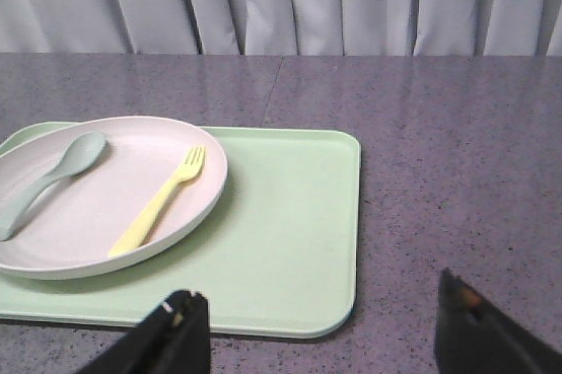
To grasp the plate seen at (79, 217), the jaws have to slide left.
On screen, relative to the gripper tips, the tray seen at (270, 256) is higher.
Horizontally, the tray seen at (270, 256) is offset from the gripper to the left.
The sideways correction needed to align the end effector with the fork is 0.147m to the left.
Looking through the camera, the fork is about 0.405m away.
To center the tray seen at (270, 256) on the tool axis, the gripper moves 0.036m to the left and 0.123m down.
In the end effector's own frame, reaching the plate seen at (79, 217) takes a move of 0.207m to the left, 0.111m down and 0.304m forward.
